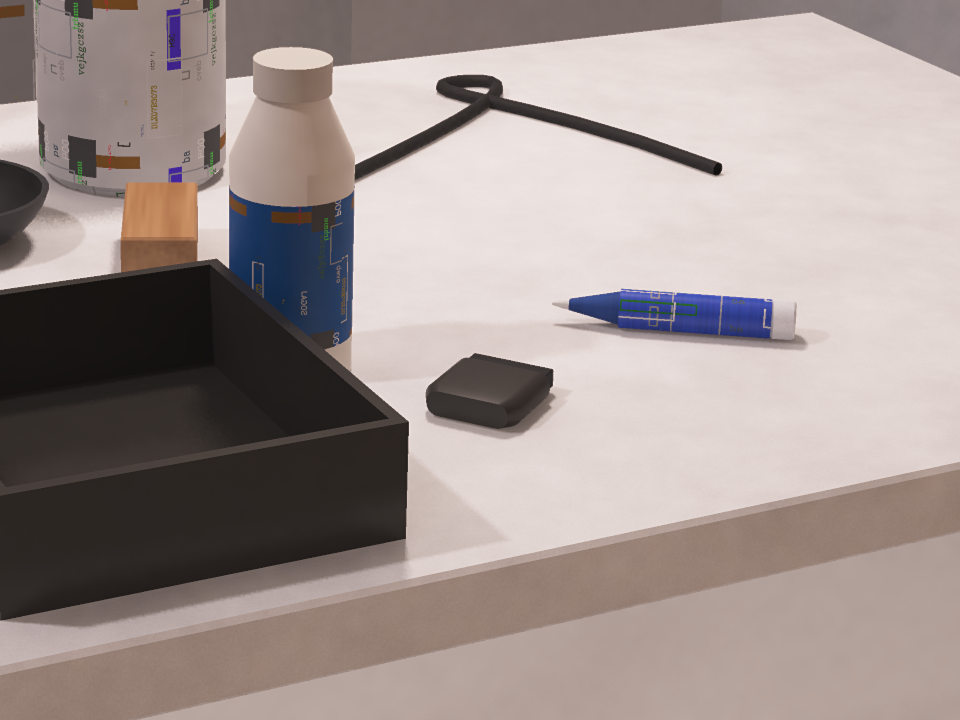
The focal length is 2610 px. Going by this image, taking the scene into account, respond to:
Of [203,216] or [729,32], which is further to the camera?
[729,32]

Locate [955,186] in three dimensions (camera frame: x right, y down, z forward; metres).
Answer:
(0.230, -0.084, 1.263)

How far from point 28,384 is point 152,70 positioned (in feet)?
0.780

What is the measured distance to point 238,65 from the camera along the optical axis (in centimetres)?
352.3

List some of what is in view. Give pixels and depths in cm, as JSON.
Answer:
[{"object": "marker", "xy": [689, 313], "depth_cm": 106.7}, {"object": "block", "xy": [159, 225], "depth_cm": 109.8}]

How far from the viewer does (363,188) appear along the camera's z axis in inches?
48.39

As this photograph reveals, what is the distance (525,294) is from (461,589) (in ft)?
0.845

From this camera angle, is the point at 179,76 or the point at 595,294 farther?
the point at 179,76

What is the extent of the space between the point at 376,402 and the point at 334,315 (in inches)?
4.75

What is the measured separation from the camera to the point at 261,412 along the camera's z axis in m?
0.980

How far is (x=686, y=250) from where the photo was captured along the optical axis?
1.167m

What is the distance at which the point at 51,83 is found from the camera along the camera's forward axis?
1195 mm

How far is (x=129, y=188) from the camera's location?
3.740 ft

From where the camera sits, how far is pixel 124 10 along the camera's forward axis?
3.825 feet

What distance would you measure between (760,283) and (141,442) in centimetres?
31.1

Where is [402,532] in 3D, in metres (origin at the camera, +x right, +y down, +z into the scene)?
(-0.026, 0.059, 0.892)

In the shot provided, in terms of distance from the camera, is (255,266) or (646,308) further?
(646,308)

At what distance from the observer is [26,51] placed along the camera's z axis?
11.301 ft
